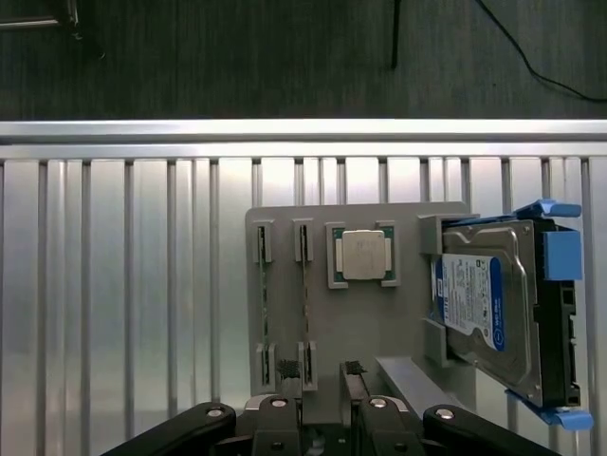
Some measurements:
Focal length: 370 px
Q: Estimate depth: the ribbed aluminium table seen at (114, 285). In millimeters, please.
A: 344 millimeters
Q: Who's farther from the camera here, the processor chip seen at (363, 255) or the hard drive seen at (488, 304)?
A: the processor chip
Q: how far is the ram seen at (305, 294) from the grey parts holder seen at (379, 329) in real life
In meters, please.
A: 0.076 meters
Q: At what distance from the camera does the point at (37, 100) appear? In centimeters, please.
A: 116.4 centimeters
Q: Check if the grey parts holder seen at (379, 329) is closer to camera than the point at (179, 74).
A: yes
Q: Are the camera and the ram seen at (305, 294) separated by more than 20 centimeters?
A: yes
